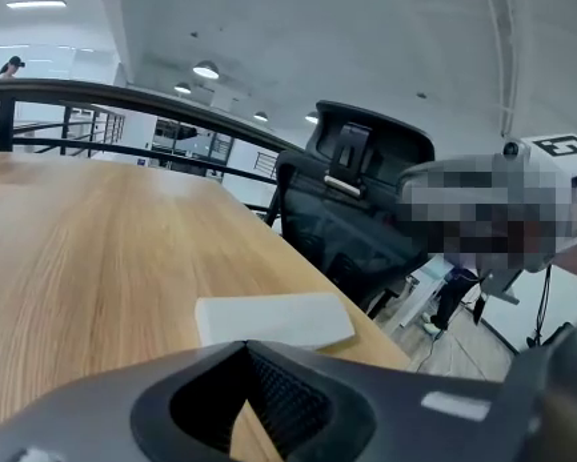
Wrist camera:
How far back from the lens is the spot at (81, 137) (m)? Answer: Approximately 1.61 m
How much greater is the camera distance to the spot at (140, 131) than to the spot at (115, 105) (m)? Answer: Approximately 3.80 m
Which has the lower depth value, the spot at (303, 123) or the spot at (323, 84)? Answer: The spot at (323, 84)
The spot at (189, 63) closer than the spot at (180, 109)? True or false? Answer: False
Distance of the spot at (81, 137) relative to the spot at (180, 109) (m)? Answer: Approximately 2.47 m
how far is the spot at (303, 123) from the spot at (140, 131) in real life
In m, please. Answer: Approximately 4.68 m
